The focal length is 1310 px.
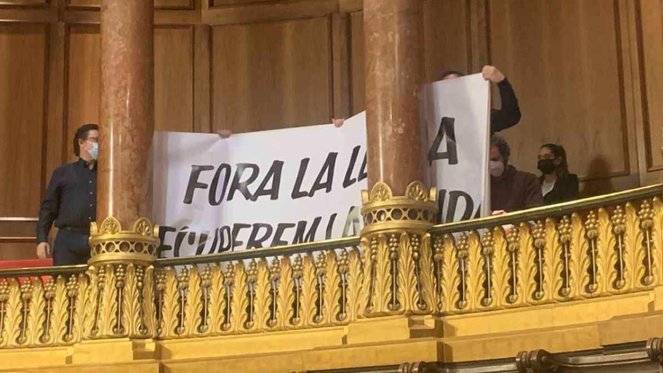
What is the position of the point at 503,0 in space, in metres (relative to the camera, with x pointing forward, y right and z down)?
(10.56, 1.38, -1.49)

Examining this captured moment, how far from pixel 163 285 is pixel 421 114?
1.94 meters

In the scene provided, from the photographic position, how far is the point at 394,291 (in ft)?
24.0

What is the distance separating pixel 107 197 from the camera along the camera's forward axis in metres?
8.31

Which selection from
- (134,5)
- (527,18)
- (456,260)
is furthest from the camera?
(527,18)

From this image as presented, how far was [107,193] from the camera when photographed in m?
8.33

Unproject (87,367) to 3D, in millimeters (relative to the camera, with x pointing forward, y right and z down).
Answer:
(7848, -1471, 1091)

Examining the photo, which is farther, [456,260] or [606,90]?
[606,90]

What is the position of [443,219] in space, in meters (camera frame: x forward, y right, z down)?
(7.70, 0.66, 0.20)

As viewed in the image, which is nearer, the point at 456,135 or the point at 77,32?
the point at 456,135

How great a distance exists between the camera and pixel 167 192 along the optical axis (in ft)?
28.2

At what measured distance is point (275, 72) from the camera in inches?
449

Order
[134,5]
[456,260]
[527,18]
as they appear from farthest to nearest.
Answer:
[527,18]
[134,5]
[456,260]

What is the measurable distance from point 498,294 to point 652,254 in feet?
3.03

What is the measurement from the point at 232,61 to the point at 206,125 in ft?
2.08

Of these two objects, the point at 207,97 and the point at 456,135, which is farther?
the point at 207,97

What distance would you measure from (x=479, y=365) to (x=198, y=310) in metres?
2.00

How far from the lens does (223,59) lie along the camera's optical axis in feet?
37.8

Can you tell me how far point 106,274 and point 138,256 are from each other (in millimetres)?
222

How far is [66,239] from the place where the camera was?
8875mm

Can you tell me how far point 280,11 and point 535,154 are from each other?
276 cm

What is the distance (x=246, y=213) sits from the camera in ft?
27.7

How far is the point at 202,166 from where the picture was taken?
8684 millimetres
